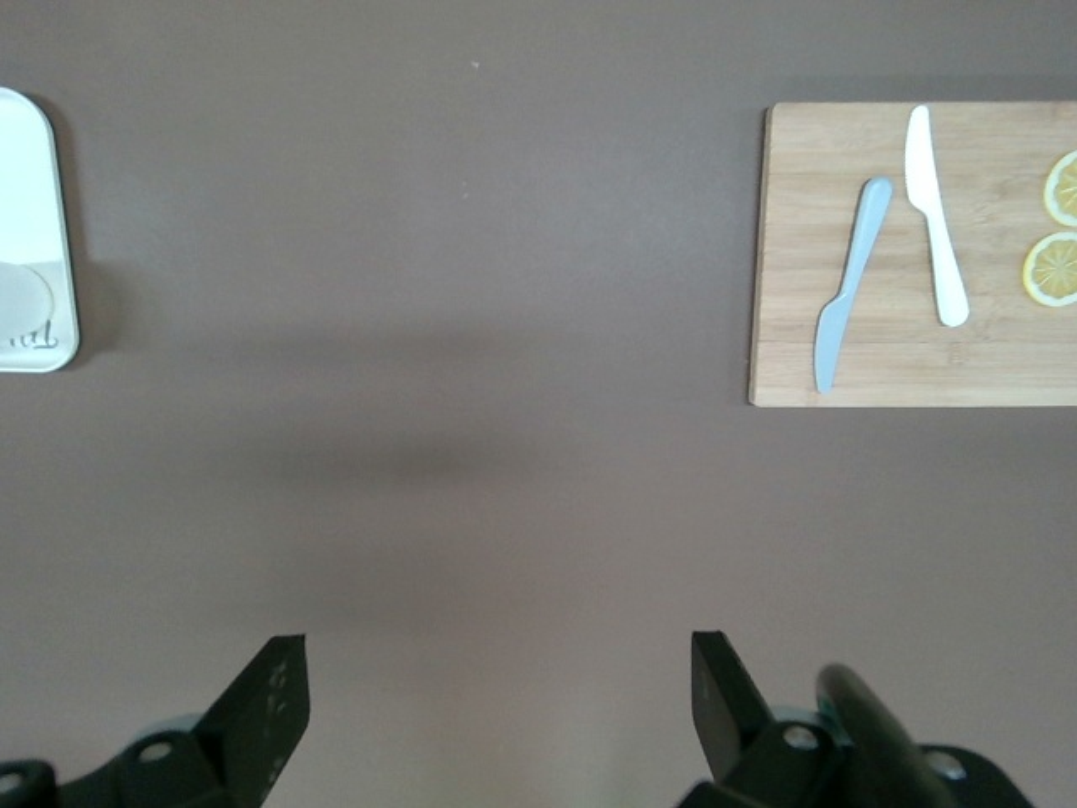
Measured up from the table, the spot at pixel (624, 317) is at 0.0 centimetres.
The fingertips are 39.7 centimetres off the table.
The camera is 54.6 centimetres above the table.
